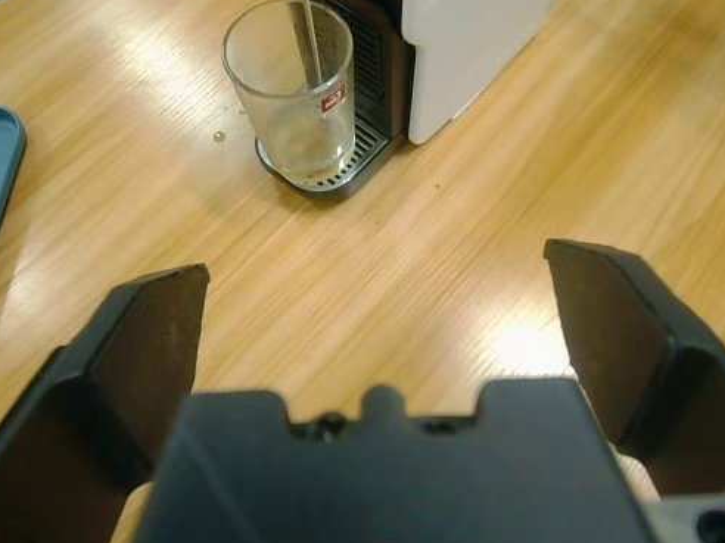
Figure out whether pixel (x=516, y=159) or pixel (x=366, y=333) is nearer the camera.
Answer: pixel (x=366, y=333)
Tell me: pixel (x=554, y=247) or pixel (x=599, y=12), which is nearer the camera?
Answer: pixel (x=554, y=247)
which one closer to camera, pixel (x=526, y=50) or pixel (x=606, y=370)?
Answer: pixel (x=606, y=370)
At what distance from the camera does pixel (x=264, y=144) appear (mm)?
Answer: 298
